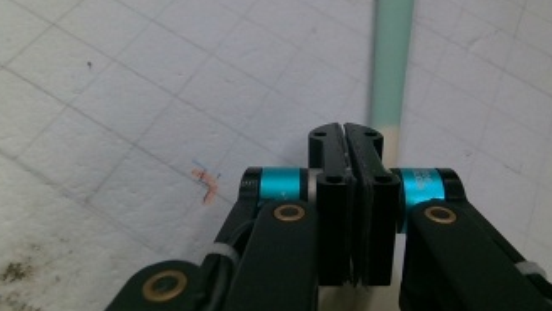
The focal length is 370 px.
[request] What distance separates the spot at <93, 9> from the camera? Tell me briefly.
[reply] 5.0 inches or so.
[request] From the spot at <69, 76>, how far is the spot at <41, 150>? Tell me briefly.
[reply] I get 1.0 inches.
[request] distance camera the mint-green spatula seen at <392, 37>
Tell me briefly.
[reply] Somewhere near 5.2 inches.
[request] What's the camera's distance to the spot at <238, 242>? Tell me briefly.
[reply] I'd estimate 2.6 inches.
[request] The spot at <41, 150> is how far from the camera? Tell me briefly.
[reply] 4.3 inches.
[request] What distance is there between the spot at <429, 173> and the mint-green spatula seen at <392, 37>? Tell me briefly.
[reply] About 2.9 inches.
